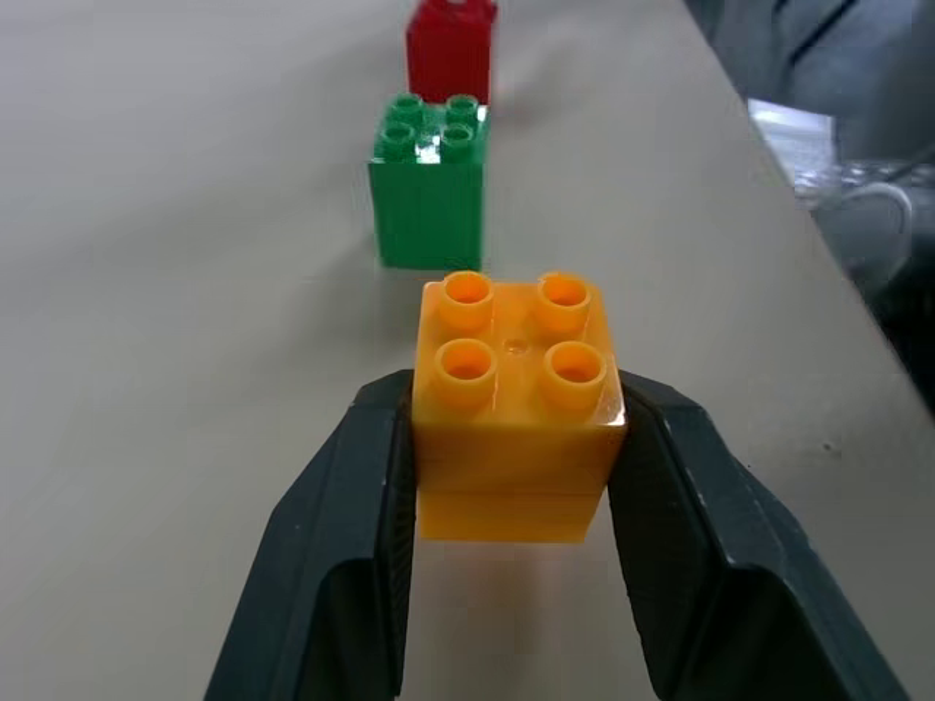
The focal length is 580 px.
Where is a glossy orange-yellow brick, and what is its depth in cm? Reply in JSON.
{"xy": [510, 402], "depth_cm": 8.6}
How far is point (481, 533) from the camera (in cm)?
10.7
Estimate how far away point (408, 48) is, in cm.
20.7
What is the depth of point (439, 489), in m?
0.097
